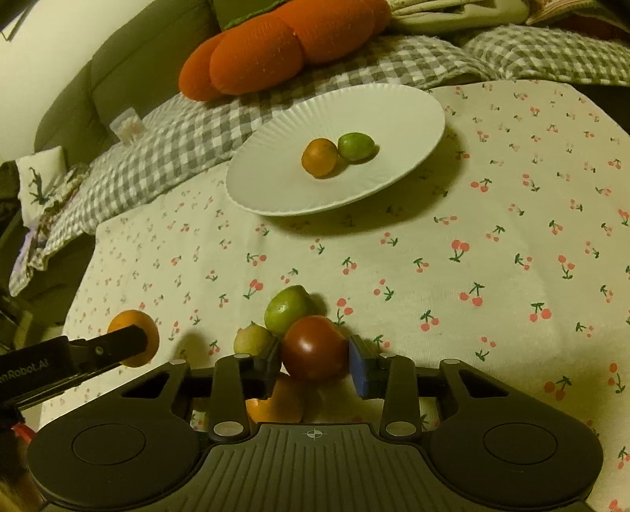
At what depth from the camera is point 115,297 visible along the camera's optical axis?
0.313 meters

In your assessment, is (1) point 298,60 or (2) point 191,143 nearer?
(1) point 298,60

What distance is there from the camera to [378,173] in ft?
0.750

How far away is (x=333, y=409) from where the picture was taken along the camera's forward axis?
0.497ft

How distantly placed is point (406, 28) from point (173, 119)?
44.8 centimetres

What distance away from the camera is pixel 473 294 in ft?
0.513

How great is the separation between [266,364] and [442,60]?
39.1cm

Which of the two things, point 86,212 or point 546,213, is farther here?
point 86,212

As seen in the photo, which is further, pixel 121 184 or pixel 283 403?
pixel 121 184

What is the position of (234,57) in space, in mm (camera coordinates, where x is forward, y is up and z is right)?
(288, 270, -103)

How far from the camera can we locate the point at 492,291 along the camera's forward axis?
15.2cm

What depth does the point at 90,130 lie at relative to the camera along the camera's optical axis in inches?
31.44

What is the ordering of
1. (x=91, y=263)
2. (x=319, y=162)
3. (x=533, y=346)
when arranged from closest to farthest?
(x=533, y=346) < (x=319, y=162) < (x=91, y=263)

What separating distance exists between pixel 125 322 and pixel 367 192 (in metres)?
0.182

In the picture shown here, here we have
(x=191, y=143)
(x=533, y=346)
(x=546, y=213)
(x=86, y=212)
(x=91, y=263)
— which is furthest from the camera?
(x=86, y=212)

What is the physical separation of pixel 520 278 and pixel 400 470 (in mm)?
154

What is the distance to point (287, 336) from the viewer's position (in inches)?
5.45

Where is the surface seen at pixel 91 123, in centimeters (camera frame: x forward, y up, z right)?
(78.5, 58.4, -88.0)

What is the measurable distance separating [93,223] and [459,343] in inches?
24.51

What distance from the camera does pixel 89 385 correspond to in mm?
244

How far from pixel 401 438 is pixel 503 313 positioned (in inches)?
4.91

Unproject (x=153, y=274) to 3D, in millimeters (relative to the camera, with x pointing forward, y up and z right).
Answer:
(301, -2, -186)

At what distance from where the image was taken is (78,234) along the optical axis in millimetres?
486
